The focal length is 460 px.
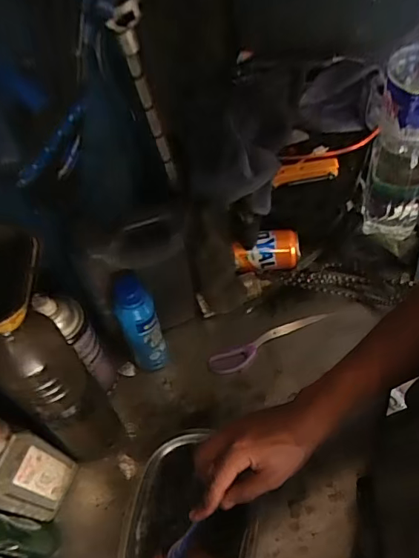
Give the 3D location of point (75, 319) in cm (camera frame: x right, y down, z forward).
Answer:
(-14.1, 5.4, 52.2)

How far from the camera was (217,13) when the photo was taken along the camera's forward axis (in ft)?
2.677

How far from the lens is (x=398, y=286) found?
67.1cm

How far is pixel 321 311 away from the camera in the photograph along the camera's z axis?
68.2 cm

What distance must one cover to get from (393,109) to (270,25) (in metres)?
0.378

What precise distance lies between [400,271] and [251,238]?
236mm

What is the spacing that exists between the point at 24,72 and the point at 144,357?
31.7 cm

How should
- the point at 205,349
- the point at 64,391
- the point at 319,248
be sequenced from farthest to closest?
the point at 319,248, the point at 205,349, the point at 64,391

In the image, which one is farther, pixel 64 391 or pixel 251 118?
pixel 251 118

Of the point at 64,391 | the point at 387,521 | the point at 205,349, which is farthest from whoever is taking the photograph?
the point at 205,349

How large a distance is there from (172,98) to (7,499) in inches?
22.64

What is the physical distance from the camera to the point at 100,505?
1.756 ft

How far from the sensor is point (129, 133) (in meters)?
0.651

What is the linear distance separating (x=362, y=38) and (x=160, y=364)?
2.225 feet

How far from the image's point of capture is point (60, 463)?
52.5 cm

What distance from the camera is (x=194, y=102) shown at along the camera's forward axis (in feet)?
2.615

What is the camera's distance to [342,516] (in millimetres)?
486

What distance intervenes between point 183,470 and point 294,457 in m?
0.185

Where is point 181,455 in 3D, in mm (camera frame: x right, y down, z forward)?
(-37, 229, 555)

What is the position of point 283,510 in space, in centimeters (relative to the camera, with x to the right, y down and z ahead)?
(9.0, 28.7, 50.4)

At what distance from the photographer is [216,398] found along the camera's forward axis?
61.7 centimetres
